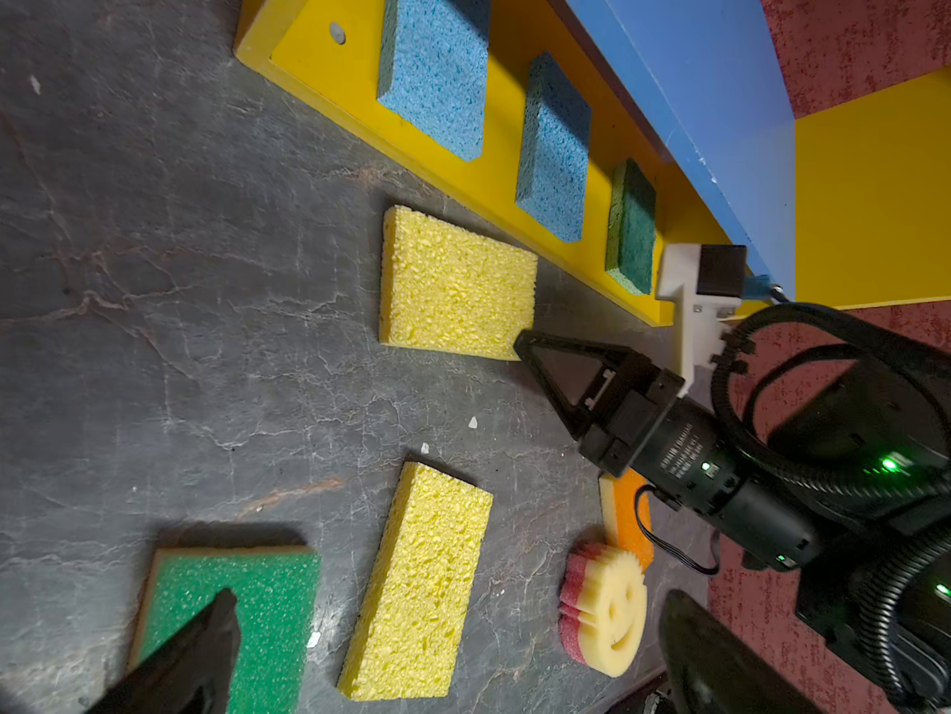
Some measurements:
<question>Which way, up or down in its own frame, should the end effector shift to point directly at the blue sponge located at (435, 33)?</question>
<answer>Up.</answer>
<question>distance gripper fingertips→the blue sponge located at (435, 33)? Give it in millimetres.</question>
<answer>292 millimetres.</answer>
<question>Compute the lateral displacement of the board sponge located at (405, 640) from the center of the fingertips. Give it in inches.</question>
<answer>0.9 inches to the left.</answer>
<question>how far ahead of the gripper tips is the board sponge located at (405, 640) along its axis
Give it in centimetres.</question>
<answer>9.4 centimetres.</answer>
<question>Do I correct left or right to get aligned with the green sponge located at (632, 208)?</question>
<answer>Right.</answer>
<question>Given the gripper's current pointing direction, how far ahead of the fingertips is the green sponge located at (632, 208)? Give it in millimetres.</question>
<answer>397 millimetres.</answer>
